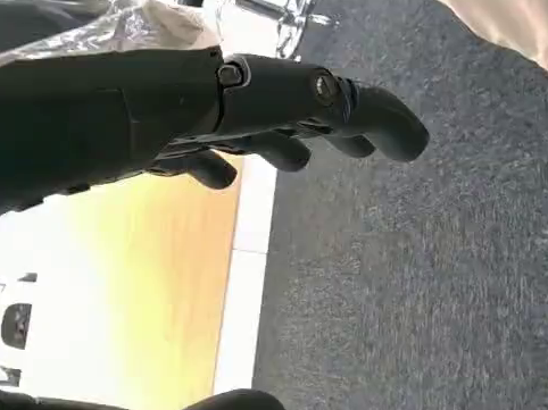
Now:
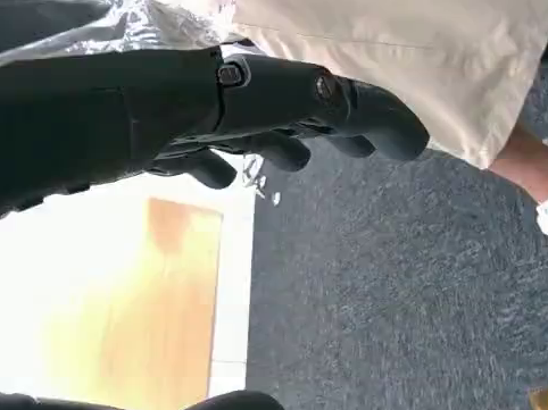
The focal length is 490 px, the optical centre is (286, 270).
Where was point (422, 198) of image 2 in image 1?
[472, 97]
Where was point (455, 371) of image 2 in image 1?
[481, 288]
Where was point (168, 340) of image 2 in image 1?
[190, 226]
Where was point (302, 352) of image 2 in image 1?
[325, 250]
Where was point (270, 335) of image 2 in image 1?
[292, 229]
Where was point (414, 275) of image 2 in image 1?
[451, 182]
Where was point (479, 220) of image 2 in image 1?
[533, 129]
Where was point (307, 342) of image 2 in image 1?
[330, 240]
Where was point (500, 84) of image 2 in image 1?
out of view
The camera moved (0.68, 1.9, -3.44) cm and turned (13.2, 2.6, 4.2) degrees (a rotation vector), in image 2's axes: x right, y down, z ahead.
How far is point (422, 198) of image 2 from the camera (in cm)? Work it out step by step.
In image 1: (472, 97)
Lens distortion: small
Without the rotation = (472, 97) rotated by (-13.2, -2.6, -4.2) degrees = (430, 207)
Shift in y = 207 - 198 = 9 px, too small to triangulate
Depth by eye ≈ 96.8 cm
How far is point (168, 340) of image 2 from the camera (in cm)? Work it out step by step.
In image 1: (190, 226)
Lens distortion: small
Without the rotation = (190, 226) rotated by (-13.2, -2.6, -4.2) degrees = (167, 348)
Shift in y = 348 - 340 = 8 px, too small to triangulate
Depth by eye ≈ 155.2 cm
